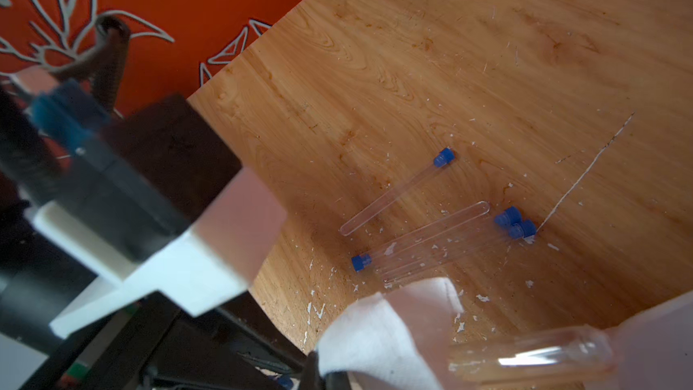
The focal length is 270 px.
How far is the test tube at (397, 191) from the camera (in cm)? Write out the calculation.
Physical span ≈ 16.4 cm
Edge pixels: (341, 233), (452, 152)
Span in pixels = √((452 − 341)² + (233 − 152)²) = 137 px
Depth = focal length × physical span / span in pixels = 270 × 16.4 / 137 = 32.3 cm
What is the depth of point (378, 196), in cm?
35.2
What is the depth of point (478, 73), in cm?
37.1
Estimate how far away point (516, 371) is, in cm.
24.2
